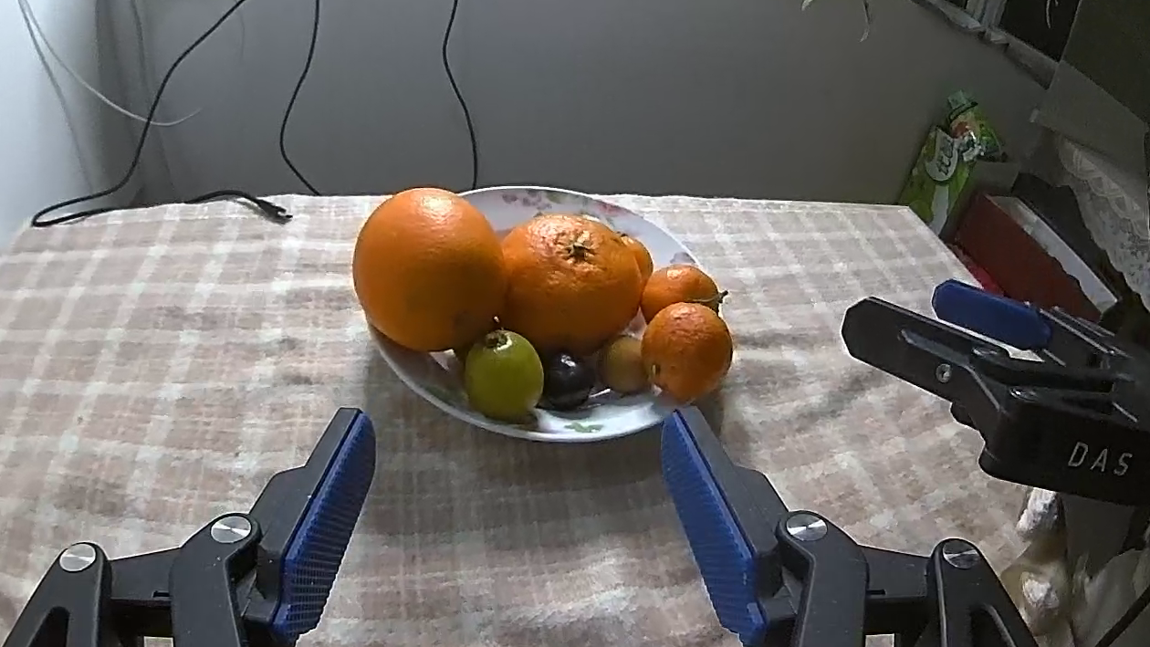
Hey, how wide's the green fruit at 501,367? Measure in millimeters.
It's about 31 mm across.

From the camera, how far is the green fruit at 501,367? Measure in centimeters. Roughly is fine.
I'd estimate 21 cm.

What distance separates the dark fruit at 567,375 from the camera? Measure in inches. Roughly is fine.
I'd say 9 in.

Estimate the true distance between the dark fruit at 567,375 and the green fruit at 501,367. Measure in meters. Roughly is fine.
Approximately 0.04 m.

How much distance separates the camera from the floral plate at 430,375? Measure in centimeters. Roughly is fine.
I'd estimate 24 cm.

